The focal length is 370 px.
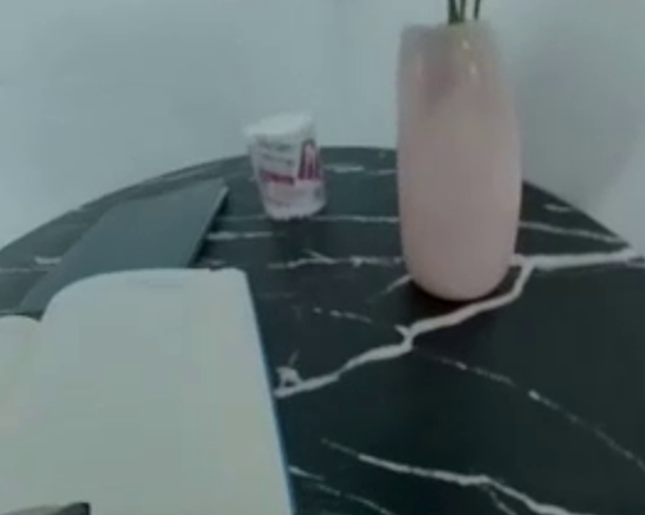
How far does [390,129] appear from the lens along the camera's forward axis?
44.2 cm

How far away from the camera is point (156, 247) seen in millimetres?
291

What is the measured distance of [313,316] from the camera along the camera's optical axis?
205 mm

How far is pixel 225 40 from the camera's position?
58.6cm

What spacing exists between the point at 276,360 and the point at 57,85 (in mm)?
556

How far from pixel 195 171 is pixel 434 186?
16.95 inches

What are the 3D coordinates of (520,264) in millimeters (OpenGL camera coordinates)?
(117, -2, -225)

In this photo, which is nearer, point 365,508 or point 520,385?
point 365,508

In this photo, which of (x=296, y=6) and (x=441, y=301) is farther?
(x=296, y=6)

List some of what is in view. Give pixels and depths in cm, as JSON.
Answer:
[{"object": "small white jar", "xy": [281, 163], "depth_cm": 28.8}]

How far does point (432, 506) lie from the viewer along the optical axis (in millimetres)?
113

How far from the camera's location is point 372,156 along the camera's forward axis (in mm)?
420

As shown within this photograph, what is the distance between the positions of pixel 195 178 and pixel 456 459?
47.1cm

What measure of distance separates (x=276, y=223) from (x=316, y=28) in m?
0.289

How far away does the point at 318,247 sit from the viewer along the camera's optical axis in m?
0.268

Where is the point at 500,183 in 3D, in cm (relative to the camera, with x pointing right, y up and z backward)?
(8.0, 3.3, -17.2)

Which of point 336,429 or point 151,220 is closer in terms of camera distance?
point 336,429

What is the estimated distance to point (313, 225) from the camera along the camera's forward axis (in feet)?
0.979
